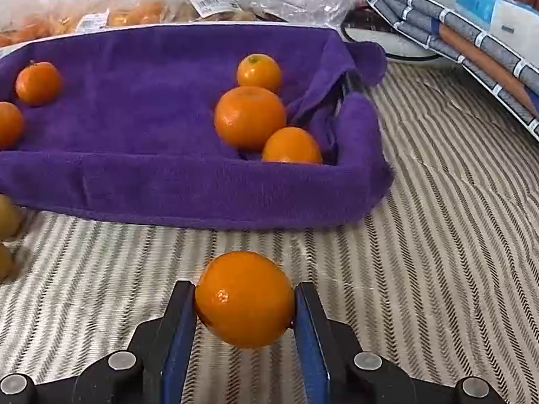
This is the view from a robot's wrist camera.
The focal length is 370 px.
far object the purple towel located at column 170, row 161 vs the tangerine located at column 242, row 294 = purple towel
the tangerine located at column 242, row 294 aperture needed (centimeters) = 3
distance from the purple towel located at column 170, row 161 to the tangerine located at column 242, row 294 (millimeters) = 82
